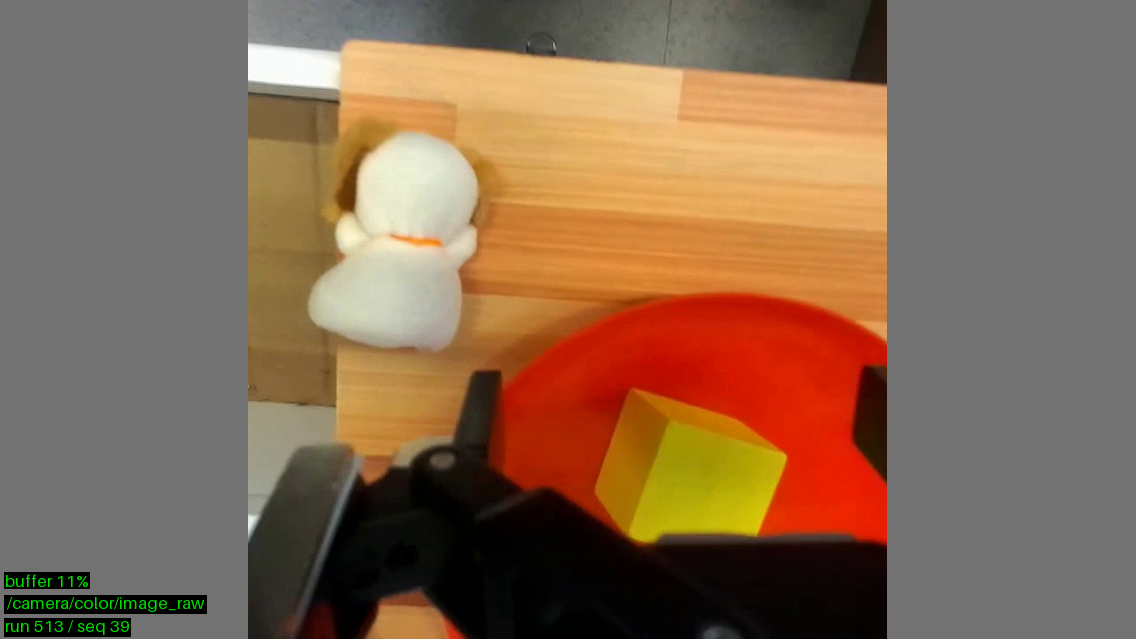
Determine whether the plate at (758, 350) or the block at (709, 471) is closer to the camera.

The block

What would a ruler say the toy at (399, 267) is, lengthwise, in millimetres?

Roughly 72 mm

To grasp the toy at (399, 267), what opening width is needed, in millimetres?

Roughly 43 mm

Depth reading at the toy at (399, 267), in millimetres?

Roughly 207 mm

